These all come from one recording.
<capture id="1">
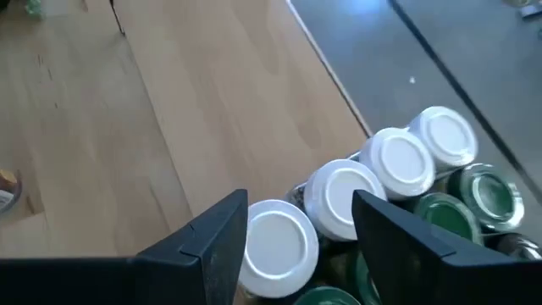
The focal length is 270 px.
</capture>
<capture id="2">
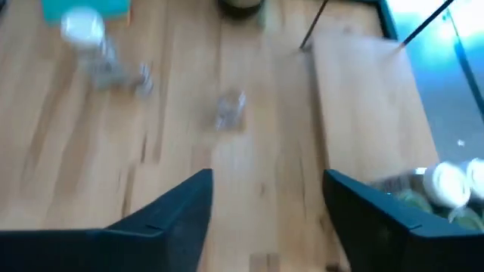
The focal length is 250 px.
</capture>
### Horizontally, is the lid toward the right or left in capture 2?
Left

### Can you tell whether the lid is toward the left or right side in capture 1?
Right

